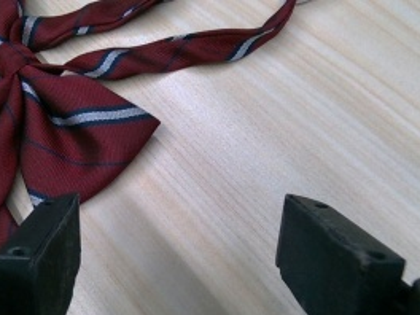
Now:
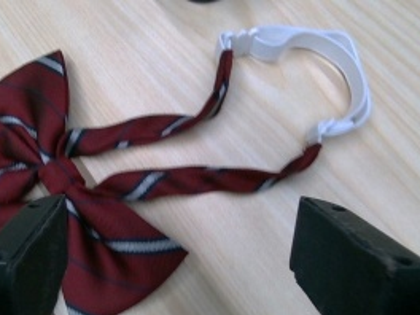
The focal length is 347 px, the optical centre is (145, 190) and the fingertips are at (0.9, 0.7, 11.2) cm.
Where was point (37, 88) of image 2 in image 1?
out of view
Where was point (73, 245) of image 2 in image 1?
[34, 129]
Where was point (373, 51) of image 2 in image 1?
out of view
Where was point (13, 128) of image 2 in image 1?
out of view
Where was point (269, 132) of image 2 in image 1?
[240, 5]
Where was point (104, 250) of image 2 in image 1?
[68, 132]
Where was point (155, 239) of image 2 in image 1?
[122, 108]
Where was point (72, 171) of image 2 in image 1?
[28, 53]
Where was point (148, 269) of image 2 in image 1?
[117, 143]
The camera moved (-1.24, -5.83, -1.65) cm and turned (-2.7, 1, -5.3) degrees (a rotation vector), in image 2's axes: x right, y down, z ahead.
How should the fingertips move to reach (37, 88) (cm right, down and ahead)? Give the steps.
Same point in image 1: out of view, so can't triangulate
Estimated depth ≈ 16.7 cm
Right of the camera = (x − centre x) × depth / focal length = (37 − 145) × 16.7 / 347 = -5.2 cm
Down from the camera = (y − centre y) × depth / focal length = (88 − 190) × 16.7 / 347 = -4.9 cm
Offset = (right, down, depth) − fingertips = (-5.2, -4.9, 16.7) − (0.9, 0.7, 11.2) = (-6.1, -5.6, 5.5) cm
Would the fingertips close on that exact spot? no
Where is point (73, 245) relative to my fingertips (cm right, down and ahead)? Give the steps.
Same point in image 1: (34, 129)
Lens distortion: small
Corrected for the turn = (34, 129) rotated by (2.7, -1, 5.3) degrees = (33, 101)
Disparity in y = 101 − 245 = -144 px
Pixels from centre = 101 − 190 = -89 px
Depth = (focal length × move down − pixels from centre × move ahead) / disparity = (347 × (-5.83) − (-89) × (-1.65)) / (-144) = (-2023.01 − 146.85) / (-144) = -2169.86 / (-144) = 15.1 cm
Right of the camera = (x − centre x) × depth / focal length = (73 − 145) × 15.1 / 347 = -3.1 cm
Down from the camera = (y − centre y) × depth / focal length = (245 − 190) × 15.1 / 347 = 2.4 cm
Offset = (right, down, depth) − fingertips = (-3.1, 2.4, 15.1) − (0.9, 0.7, 11.2) = (-4.0, 1.7, 3.9) cm
Would the fingertips close on that exact spot? no
